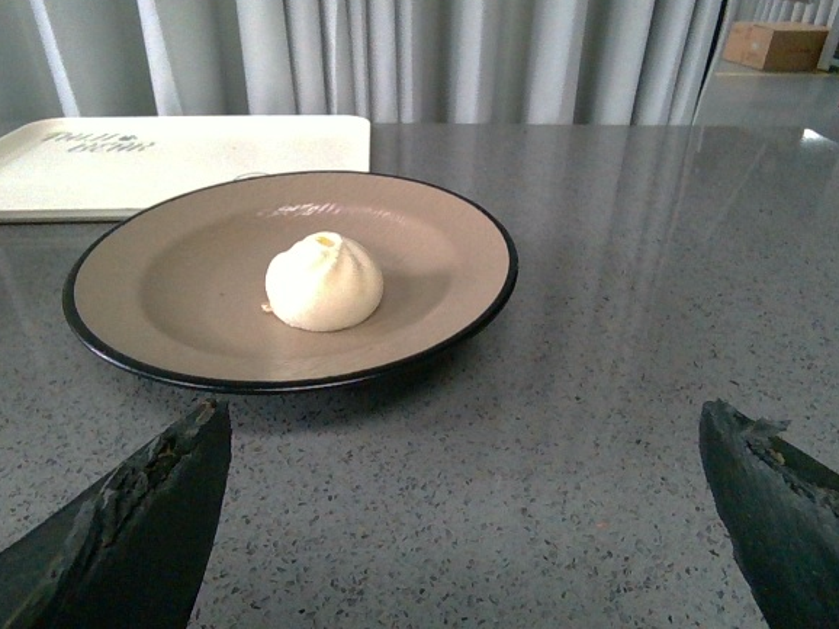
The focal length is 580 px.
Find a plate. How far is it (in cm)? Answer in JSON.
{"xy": [164, 295], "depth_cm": 30.2}
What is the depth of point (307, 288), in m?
0.270
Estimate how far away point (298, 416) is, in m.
0.263
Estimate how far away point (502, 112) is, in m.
0.738
